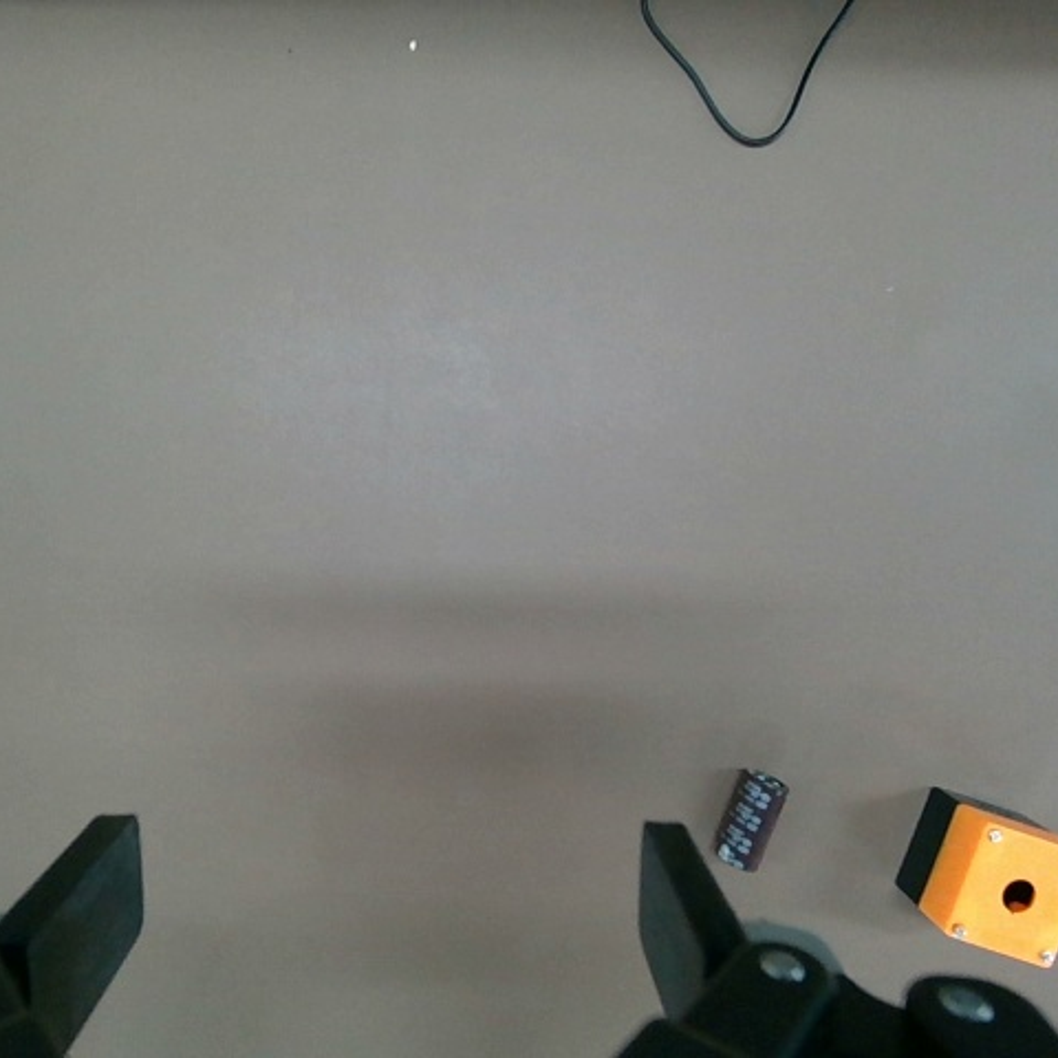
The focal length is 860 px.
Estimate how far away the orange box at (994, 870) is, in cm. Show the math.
Actual size: about 8.9 cm
Edge pixels: (966, 942), (1018, 813)
Apparent size = sqrt((1018 - 966)^2 + (942 - 813)^2) = 139 px
Depth = focal length * actual size / apparent size = 860 * 8.9 / 139 = 55.1 cm
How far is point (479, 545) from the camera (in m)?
0.578
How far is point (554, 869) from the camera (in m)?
0.596
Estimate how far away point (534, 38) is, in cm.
55.1
